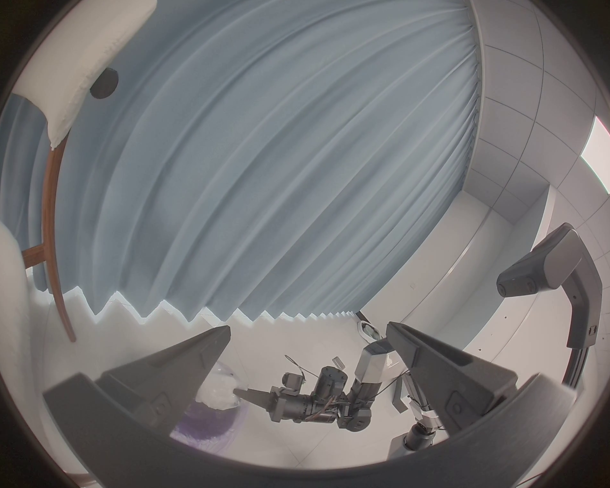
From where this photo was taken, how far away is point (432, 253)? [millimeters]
2101 millimeters.
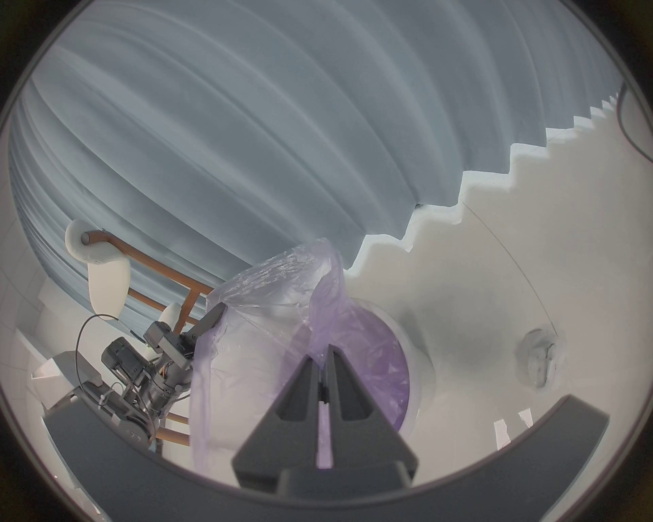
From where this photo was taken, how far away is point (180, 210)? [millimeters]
379 millimeters.
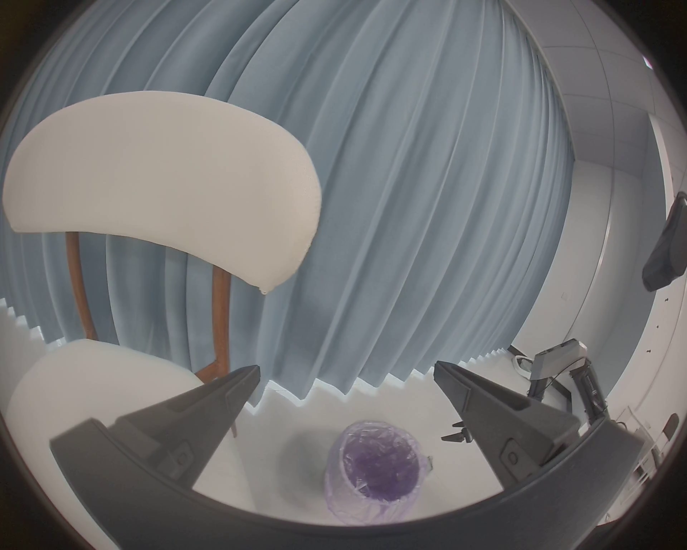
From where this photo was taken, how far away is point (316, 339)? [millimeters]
566 millimeters.
